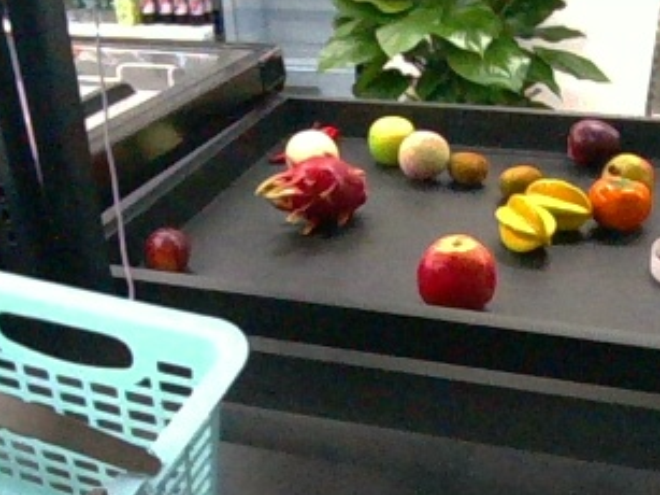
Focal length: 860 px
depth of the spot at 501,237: 113.6cm
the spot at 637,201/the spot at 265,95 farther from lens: the spot at 265,95
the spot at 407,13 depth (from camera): 224.4cm
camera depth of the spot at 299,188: 117.2cm
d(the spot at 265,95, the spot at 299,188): 46.2cm
